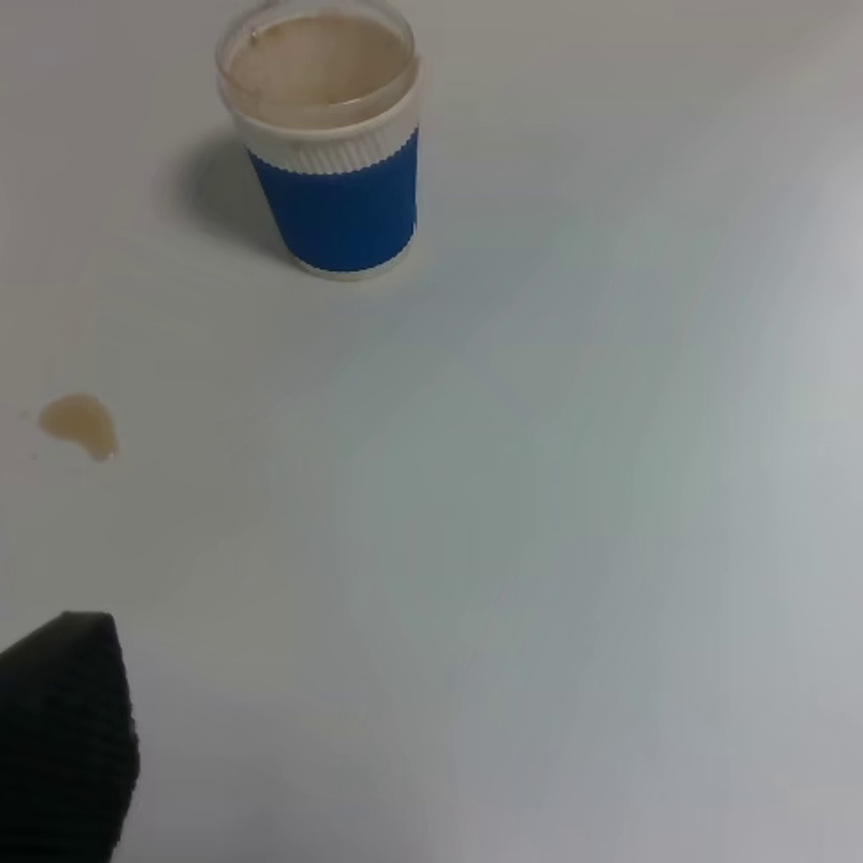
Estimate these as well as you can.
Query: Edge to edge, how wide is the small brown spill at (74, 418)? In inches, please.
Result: 0.7 in
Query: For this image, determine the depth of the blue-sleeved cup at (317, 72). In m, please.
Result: 0.437 m
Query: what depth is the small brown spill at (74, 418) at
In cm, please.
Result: 41.1 cm
